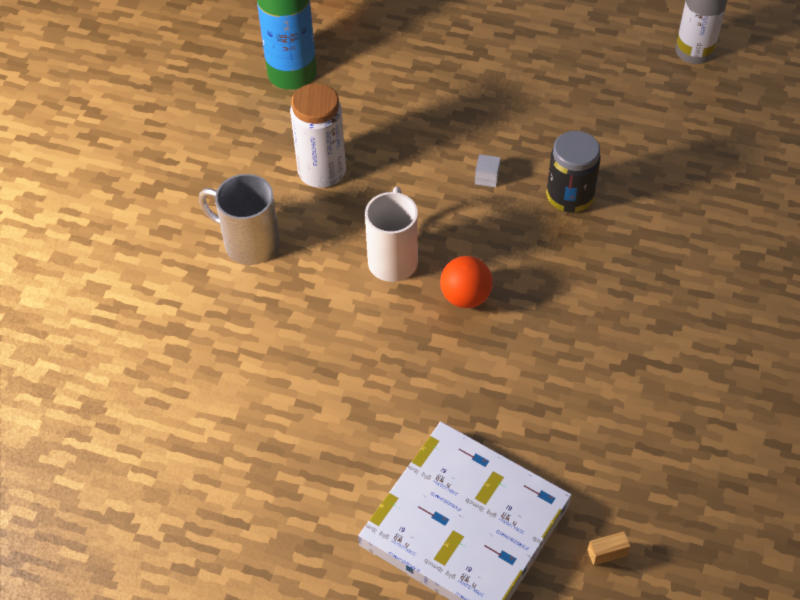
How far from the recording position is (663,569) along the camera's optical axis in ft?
5.064

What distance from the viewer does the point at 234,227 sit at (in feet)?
5.704

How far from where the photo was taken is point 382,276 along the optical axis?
1.779 meters

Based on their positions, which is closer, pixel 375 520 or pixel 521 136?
pixel 375 520

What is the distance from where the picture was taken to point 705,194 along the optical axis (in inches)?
73.32

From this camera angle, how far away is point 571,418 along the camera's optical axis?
166.0 centimetres

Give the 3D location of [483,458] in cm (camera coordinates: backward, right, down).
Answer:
(-159.7, 10.1, 19.3)

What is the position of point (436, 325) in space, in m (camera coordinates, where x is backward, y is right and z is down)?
(-1.743, 0.048, 0.034)

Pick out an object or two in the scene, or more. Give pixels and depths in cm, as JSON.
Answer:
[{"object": "mug", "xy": [394, 247], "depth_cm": 172.1}, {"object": "jar", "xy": [573, 171], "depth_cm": 177.4}]

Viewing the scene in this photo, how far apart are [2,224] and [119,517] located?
50.2cm

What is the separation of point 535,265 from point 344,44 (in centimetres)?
50.7

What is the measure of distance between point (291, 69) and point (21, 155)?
0.415 metres

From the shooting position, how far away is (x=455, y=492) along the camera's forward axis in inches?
61.87

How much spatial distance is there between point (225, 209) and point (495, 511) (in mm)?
564

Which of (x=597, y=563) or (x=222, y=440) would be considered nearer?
(x=597, y=563)

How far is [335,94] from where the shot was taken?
70.02 inches

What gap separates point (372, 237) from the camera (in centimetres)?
172.1

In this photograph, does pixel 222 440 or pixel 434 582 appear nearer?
pixel 434 582
